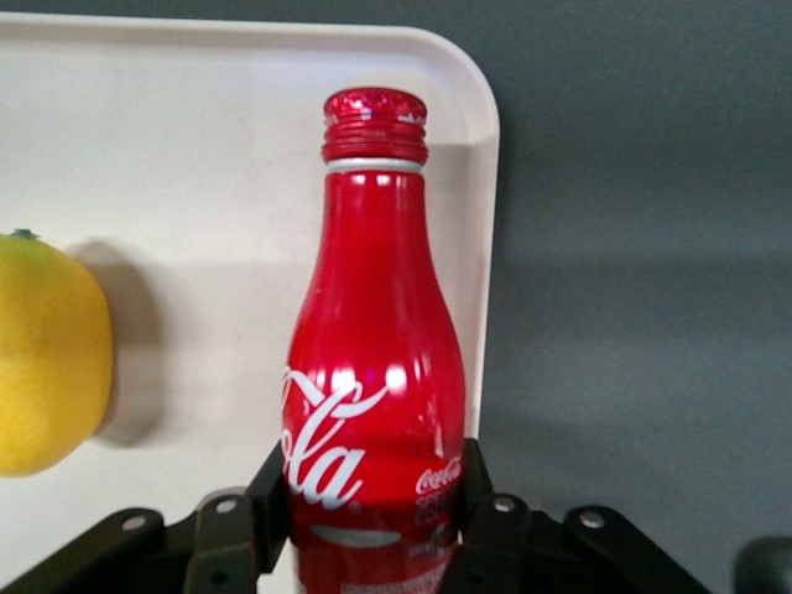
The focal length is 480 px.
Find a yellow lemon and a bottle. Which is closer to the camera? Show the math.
Yellow lemon: pixel (56, 334), depth ≈ 15.4 cm
Bottle: pixel (373, 439), depth ≈ 11.0 cm
Compare the depths: 11.0 < 15.4
Answer: bottle
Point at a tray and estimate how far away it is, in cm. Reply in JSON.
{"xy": [161, 141], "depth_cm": 18.0}
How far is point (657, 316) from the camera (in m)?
0.182
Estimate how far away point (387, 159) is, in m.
0.115
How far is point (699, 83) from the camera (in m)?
0.172
